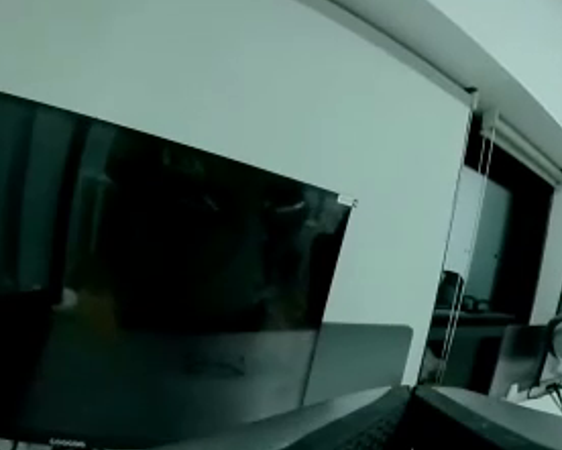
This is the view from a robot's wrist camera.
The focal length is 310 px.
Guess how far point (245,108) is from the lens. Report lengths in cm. 69.3 centimetres.
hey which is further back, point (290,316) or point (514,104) Point (514,104).
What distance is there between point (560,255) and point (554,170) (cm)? 46.6 centimetres.
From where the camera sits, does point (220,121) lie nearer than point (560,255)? Yes.
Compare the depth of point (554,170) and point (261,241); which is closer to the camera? Point (261,241).
